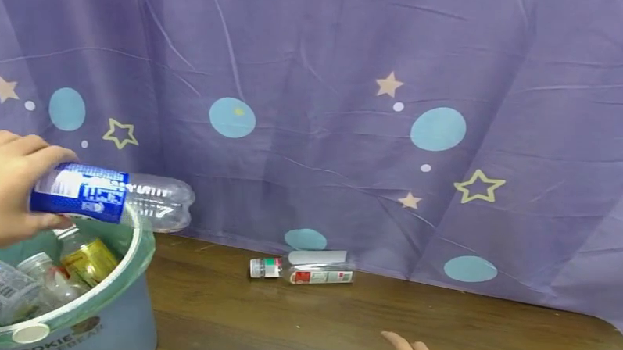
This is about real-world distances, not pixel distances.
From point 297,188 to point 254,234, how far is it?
170mm

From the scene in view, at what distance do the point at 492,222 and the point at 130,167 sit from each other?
66.1cm

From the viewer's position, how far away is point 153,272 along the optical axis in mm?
679

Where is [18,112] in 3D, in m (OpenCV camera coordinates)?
(-0.393, -0.096, 0.456)

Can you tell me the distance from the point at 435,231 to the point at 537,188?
16.0 centimetres

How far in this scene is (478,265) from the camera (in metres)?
0.697

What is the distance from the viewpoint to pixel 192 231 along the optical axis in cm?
78.2

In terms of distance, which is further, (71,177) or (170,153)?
(170,153)

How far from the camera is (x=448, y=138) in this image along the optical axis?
575 millimetres

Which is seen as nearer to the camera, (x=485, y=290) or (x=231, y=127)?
(x=231, y=127)

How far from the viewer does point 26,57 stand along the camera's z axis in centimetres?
44.9

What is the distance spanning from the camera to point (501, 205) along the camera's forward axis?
2.025ft

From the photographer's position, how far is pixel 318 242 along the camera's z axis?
726mm

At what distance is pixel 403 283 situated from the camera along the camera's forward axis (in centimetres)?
76.1

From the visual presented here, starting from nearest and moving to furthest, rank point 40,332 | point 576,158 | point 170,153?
point 40,332
point 576,158
point 170,153

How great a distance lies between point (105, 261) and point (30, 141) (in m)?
0.283

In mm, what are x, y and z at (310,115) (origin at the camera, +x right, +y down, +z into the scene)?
(-4, -94, 555)

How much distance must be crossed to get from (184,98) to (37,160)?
32.8cm

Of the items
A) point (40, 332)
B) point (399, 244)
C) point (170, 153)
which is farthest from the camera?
point (399, 244)

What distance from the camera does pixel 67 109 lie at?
21.29 inches

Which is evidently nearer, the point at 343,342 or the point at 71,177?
the point at 71,177

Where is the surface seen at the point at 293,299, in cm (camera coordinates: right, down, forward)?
(-3.5, 26.4, 68.0)

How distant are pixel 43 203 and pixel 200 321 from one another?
1.340 ft
